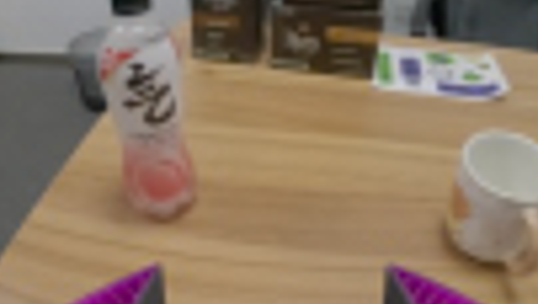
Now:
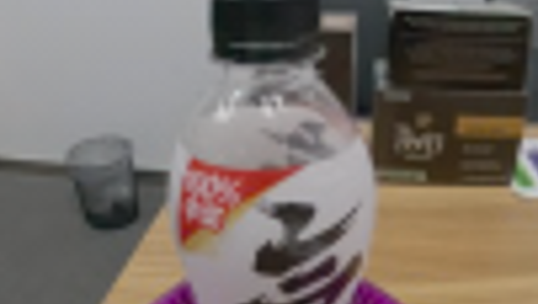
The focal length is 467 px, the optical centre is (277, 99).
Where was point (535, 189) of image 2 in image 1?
[391, 84]
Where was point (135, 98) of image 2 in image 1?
out of view
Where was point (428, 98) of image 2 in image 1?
[307, 13]
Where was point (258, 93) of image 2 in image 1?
[125, 26]
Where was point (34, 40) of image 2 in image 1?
out of view
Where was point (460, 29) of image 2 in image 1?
out of view
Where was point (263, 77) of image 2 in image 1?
[127, 21]
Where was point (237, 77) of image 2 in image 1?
[120, 21]
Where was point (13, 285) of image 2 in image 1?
[19, 164]
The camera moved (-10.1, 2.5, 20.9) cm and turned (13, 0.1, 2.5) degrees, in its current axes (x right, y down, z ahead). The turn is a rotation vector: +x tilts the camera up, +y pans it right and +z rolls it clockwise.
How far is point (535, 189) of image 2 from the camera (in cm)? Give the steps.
Match in image 1: (391, 84)
Lens distortion: too large to triangulate
Depth ≈ 40.9 cm
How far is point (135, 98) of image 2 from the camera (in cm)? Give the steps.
Match in image 1: out of view, so can't triangulate
Depth ≈ 182.6 cm
